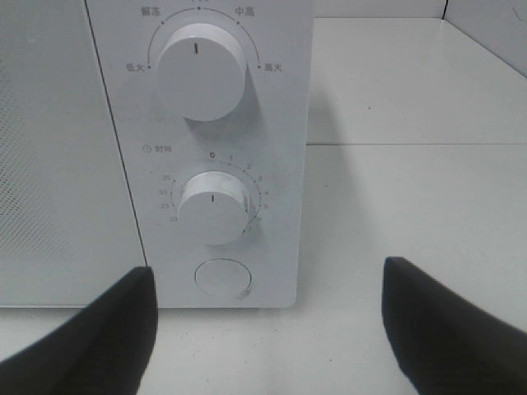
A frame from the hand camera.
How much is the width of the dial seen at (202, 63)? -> approximately 0.036 metres
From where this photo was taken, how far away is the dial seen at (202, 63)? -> approximately 0.167 metres
